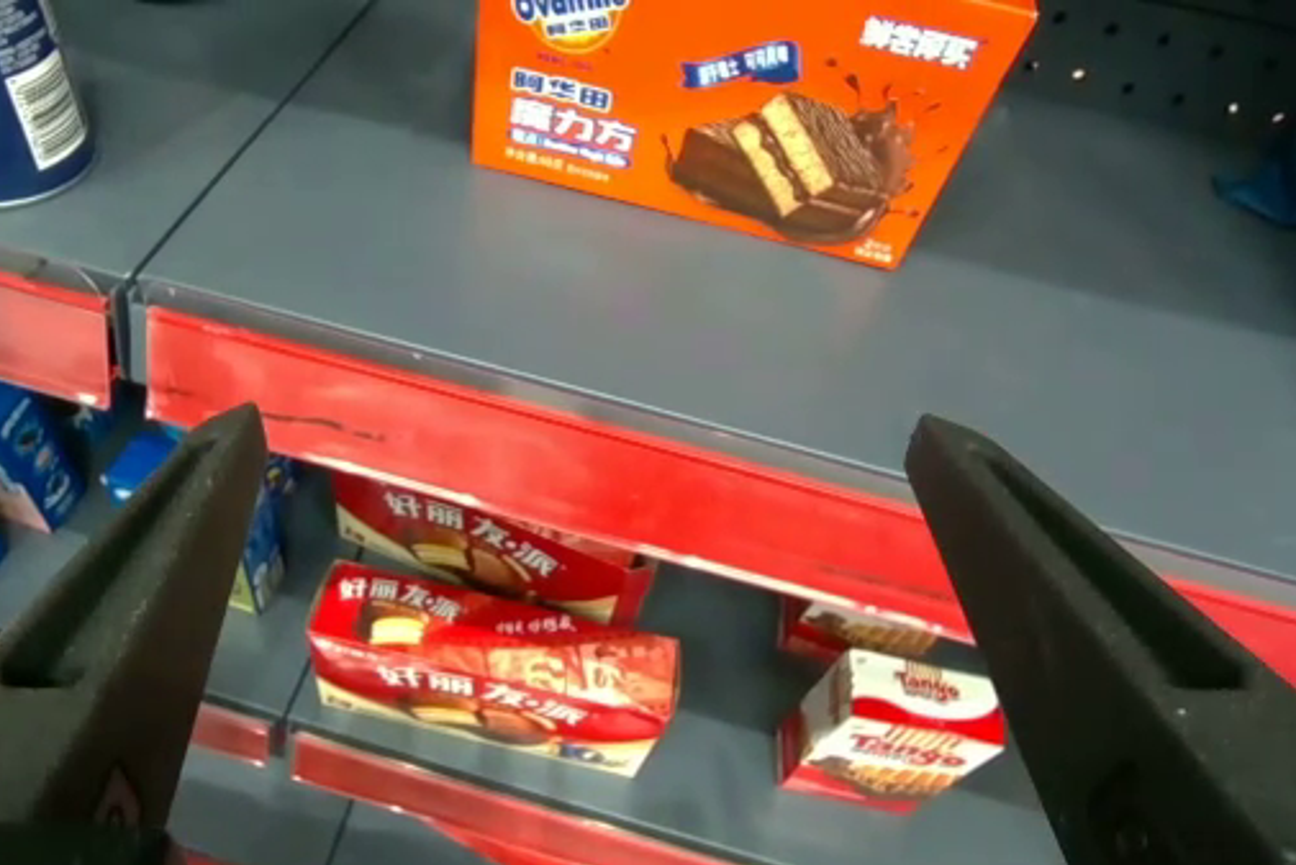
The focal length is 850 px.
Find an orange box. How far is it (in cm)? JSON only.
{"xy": [760, 116], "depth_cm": 29.4}
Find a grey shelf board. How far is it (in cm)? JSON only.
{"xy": [1109, 322], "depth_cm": 33.6}
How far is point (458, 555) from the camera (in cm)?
63.9
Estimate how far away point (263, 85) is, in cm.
36.1
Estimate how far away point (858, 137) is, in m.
0.293
